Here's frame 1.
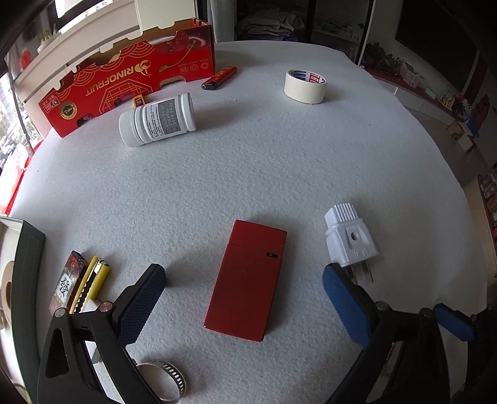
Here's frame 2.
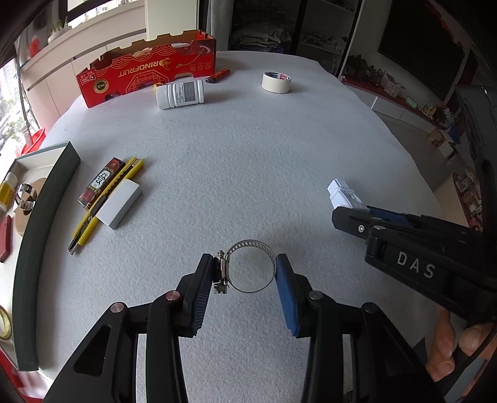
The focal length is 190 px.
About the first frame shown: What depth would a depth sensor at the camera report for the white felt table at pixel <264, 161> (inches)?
It's about 6.0 in away.
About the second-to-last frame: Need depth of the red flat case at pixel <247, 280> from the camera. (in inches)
About 4.0 in from the camera.
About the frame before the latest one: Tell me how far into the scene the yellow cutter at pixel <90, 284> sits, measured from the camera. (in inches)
It's about 3.9 in away.
